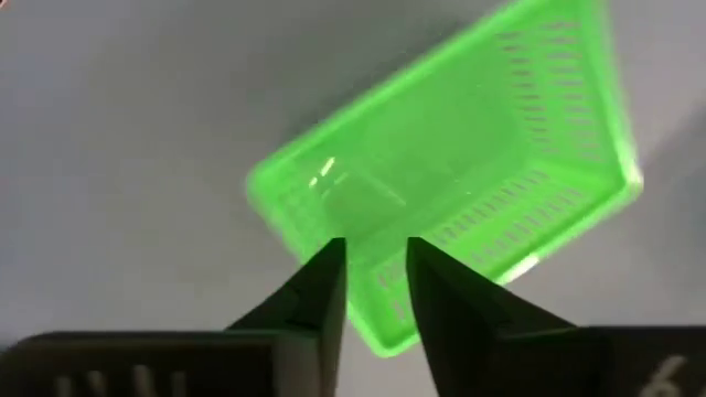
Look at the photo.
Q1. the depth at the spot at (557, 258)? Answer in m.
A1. 0.256m.

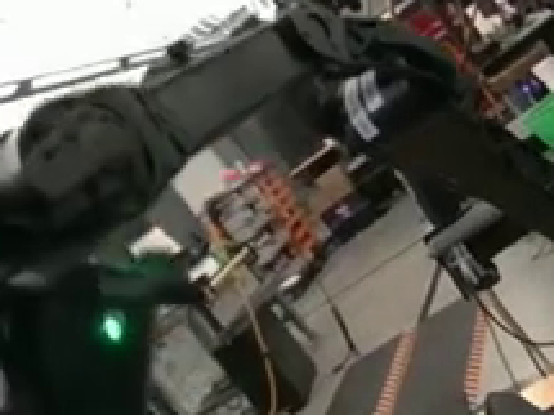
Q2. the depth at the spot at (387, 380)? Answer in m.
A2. 3.597m.

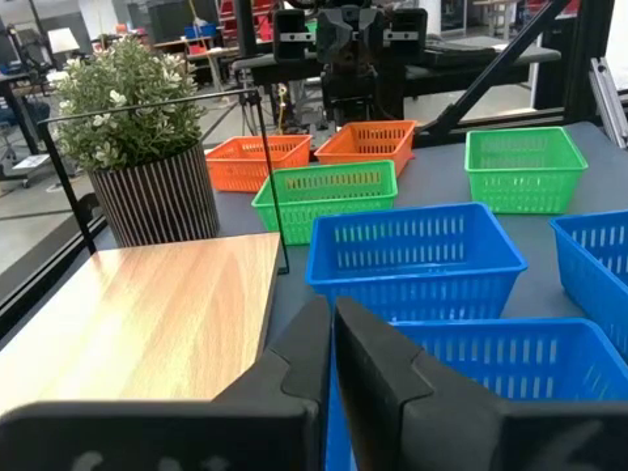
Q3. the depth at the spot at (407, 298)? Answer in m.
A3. 0.337m.

